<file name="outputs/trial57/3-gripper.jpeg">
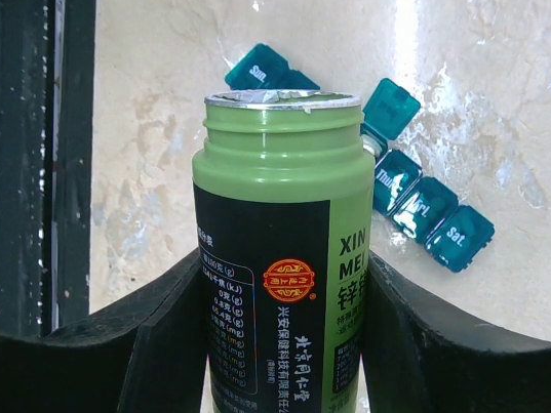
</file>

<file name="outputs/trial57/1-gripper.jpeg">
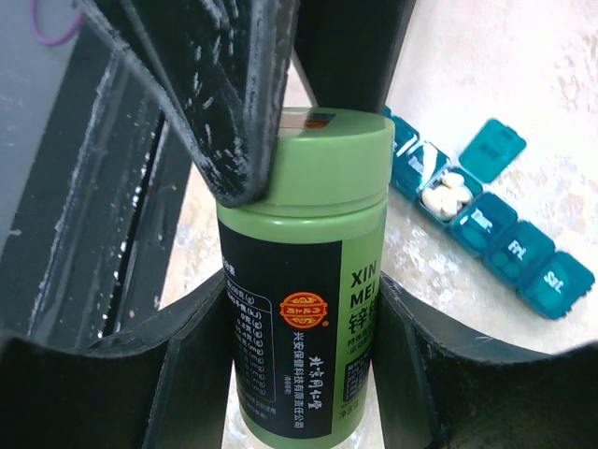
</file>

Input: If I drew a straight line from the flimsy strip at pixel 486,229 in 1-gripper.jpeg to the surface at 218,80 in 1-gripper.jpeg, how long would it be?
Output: 0.223 metres
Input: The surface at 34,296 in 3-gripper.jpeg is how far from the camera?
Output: 0.333 metres
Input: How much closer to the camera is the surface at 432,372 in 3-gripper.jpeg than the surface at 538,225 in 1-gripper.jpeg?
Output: 0.192 metres
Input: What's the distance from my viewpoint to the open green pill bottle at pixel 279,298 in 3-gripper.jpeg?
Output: 0.098 metres
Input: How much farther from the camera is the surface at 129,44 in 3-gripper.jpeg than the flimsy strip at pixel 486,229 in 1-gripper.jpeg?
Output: 0.078 metres
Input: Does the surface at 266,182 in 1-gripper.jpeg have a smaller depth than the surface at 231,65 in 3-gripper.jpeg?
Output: yes
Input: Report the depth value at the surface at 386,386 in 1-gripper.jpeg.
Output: 0.111 metres
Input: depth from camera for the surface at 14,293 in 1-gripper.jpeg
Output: 0.302 metres
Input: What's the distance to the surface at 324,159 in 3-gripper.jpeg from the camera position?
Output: 0.091 metres
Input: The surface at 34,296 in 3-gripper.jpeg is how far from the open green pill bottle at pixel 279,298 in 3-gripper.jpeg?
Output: 0.312 metres
